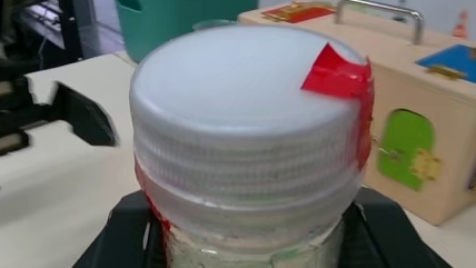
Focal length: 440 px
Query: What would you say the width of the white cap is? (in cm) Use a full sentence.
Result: The true width of the white cap is 3.3 centimetres.
